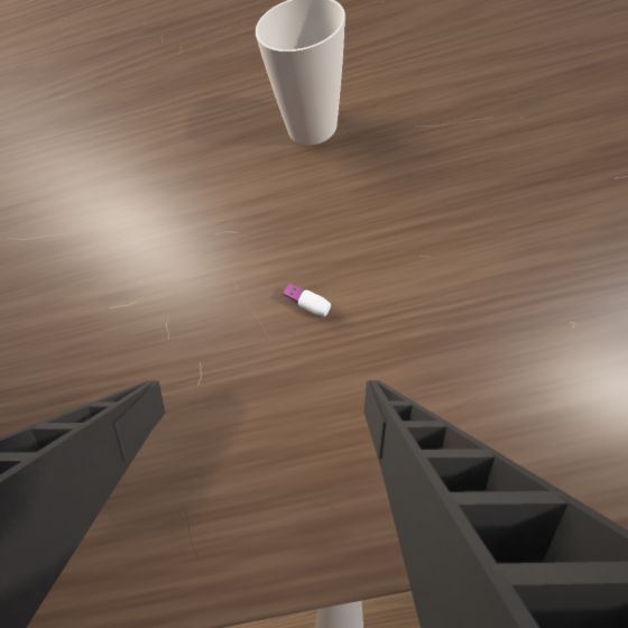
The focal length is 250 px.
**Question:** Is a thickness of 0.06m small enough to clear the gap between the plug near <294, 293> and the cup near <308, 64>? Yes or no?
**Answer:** Yes.

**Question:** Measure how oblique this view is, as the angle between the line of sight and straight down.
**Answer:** 20 deg.

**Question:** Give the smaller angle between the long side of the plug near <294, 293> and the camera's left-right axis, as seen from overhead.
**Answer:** 29 deg.

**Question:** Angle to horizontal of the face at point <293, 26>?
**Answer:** 85 deg.

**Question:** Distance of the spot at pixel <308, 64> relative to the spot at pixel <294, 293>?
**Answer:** 0.14m.

